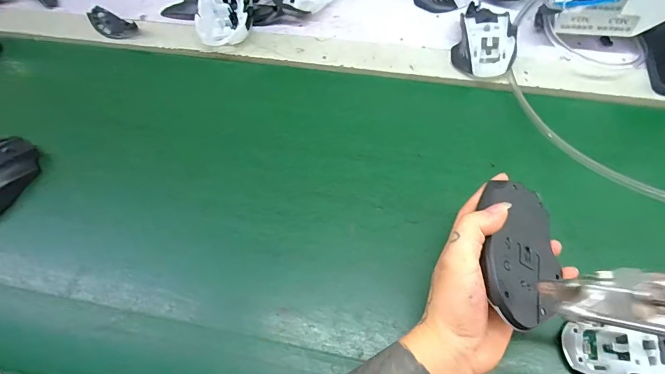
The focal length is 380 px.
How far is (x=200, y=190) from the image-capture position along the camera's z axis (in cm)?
43.0

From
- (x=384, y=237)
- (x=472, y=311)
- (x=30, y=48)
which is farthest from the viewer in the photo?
(x=30, y=48)

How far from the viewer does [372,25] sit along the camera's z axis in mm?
530

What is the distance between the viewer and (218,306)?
36.2cm

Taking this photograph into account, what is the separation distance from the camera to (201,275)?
0.376 meters

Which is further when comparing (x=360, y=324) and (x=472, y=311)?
(x=360, y=324)

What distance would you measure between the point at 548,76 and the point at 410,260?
289mm

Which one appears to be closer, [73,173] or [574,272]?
[574,272]

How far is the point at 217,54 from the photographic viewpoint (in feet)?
1.720

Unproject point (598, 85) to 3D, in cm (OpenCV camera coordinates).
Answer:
(31.4, -11.9, 43.4)

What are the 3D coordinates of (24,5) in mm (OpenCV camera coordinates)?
(-460, -269, 614)

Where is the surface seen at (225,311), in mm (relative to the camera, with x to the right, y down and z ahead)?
(-99, 117, 358)

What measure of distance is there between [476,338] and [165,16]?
0.581 metres

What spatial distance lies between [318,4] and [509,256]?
0.439m

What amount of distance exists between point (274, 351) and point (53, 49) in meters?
0.519

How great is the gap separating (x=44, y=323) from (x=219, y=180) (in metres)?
0.208

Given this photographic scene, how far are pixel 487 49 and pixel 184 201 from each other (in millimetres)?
390

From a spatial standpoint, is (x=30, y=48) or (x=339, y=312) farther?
(x=30, y=48)

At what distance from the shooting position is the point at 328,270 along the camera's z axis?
1.190ft

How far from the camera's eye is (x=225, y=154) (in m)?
0.450

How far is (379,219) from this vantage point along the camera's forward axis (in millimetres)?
383

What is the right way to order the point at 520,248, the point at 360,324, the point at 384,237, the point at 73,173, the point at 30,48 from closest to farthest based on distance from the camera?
the point at 520,248, the point at 360,324, the point at 384,237, the point at 73,173, the point at 30,48

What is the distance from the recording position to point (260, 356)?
1.095ft
